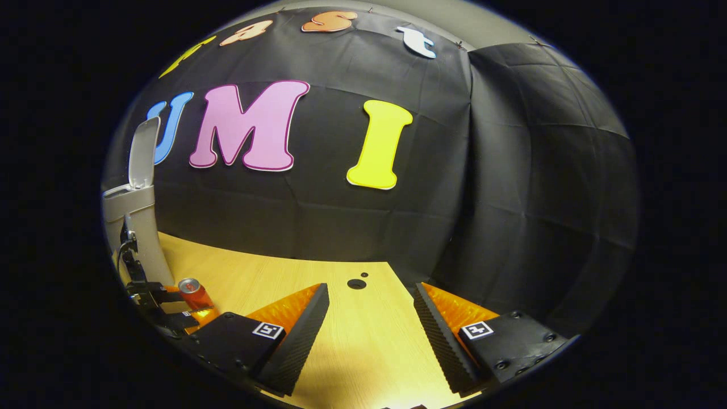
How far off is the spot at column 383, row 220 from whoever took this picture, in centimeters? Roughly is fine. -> The camera is 59 cm from the spot at column 383, row 220.
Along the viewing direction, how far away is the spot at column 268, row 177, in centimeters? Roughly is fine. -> Somewhere near 44 cm.
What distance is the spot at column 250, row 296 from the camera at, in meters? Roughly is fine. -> Looks like 0.31 m.
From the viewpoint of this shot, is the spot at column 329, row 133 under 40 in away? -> Yep
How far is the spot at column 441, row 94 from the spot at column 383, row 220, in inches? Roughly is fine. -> ~23 in
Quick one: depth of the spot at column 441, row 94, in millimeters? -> I'd estimate 510 mm.
